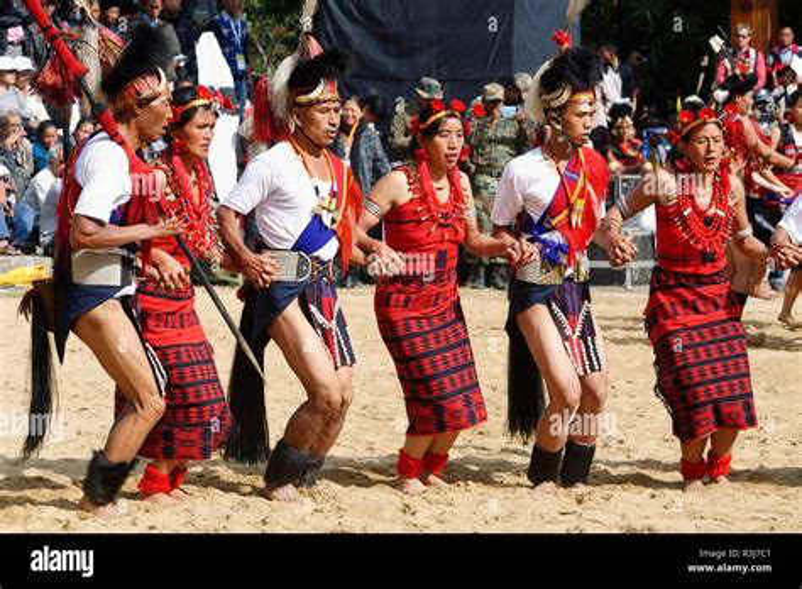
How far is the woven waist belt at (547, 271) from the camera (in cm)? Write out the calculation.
Opposite edges: (514, 273), (589, 269)
Real size ≈ 34.4 cm
Size in the image = √((589 − 514)² + (273 − 269)²) = 75 px
Focal length ≈ 2680 px
Distance = focal length × real size / size in the image = 2680 × 34.4 / 75 = 1229.2 cm
